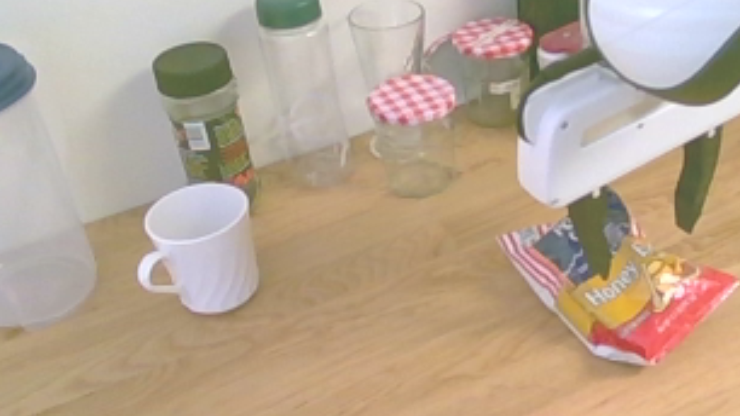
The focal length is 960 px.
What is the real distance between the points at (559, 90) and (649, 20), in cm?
16.0
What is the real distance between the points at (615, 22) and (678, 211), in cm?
32.5
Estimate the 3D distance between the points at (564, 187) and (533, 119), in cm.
5.3
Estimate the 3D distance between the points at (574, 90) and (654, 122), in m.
0.071
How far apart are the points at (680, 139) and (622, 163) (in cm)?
5.2
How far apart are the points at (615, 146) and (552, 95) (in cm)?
6.3
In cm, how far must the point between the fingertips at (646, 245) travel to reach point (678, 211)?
4.0
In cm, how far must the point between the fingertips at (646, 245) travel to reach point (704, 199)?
5.6
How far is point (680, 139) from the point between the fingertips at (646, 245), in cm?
10.6
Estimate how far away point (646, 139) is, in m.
0.637
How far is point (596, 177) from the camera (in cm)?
62.8
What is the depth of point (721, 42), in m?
0.421
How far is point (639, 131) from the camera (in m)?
0.629
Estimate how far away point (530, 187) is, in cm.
62.4
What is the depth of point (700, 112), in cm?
65.5
